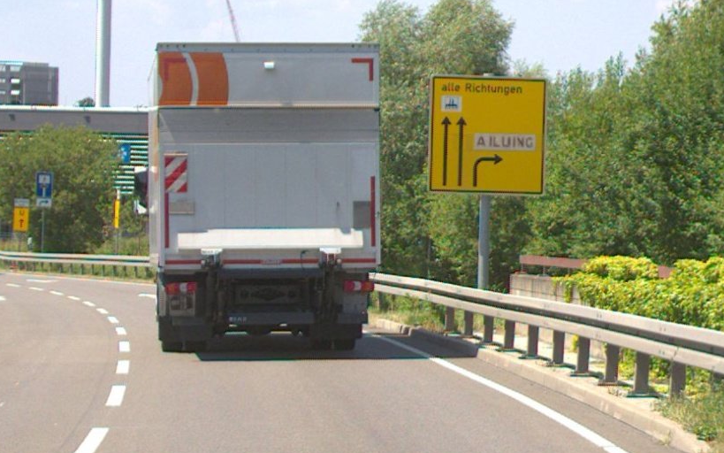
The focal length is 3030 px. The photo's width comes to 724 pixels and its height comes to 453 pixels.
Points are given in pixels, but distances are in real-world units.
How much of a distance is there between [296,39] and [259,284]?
2.78 m

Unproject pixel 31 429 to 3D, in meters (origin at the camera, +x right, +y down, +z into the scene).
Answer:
(-2.39, 1.46, 22.01)

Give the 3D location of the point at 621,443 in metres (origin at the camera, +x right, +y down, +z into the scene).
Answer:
(1.77, 1.47, 20.55)

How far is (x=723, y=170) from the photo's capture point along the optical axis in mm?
64129

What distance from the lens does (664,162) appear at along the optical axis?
65453mm

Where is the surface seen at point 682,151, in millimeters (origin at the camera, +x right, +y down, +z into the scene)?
(6920, -1604, 65092)

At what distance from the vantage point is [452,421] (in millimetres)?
22931

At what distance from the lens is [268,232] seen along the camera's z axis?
111ft

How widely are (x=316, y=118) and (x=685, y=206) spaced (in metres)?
31.5

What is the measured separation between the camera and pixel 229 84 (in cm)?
3386

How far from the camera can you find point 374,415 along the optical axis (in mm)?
23280

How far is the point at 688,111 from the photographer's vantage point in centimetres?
6495

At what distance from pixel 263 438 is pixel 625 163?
46928 mm

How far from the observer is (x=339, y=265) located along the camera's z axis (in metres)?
34.1

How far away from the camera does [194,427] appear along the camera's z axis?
22.2 metres

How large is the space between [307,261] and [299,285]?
2.74 ft
